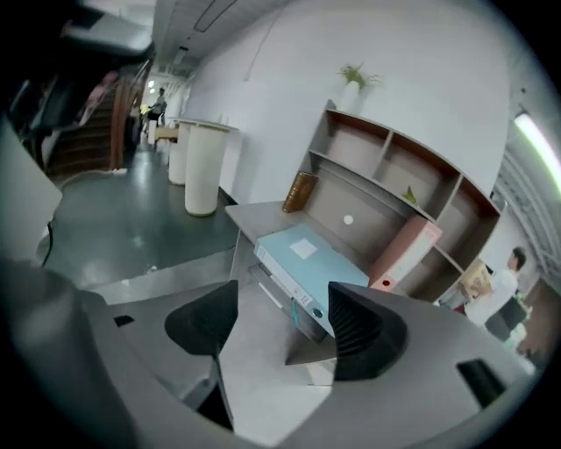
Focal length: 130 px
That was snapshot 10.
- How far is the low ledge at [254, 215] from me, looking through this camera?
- The camera is 54.1 centimeters from the low ledge at [254, 215].
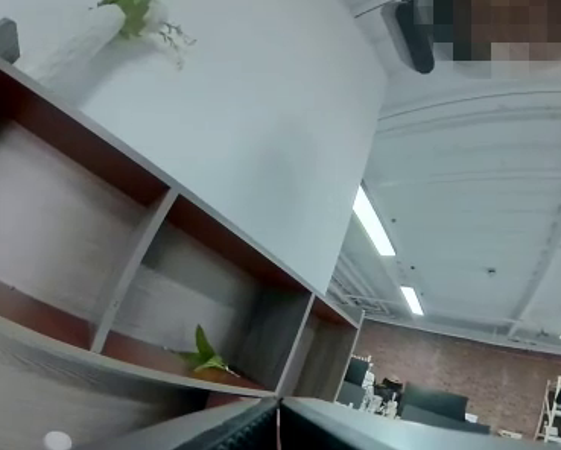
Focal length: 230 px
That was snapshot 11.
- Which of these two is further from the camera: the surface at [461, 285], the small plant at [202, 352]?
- The surface at [461, 285] is deeper.
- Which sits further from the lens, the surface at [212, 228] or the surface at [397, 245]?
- It's the surface at [397, 245].
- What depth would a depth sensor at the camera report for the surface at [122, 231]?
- 31.5 centimeters.
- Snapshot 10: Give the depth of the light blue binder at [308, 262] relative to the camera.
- Depth: 34.6 centimeters.
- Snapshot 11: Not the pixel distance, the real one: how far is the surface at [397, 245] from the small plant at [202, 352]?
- About 306.2 centimeters.
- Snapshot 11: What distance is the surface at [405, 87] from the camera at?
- The surface at [405, 87] sits about 142.2 centimeters away.
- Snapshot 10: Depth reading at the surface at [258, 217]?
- Around 53.7 centimeters.
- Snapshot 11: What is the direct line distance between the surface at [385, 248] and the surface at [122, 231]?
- Estimated: 239.2 centimeters.
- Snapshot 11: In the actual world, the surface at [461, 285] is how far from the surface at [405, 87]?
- Roughly 290.0 centimeters in a straight line.
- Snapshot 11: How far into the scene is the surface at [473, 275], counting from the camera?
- Its depth is about 251.6 centimeters.
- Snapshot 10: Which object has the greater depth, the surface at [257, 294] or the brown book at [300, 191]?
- The surface at [257, 294] is farther.
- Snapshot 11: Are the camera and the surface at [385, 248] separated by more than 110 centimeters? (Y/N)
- Y
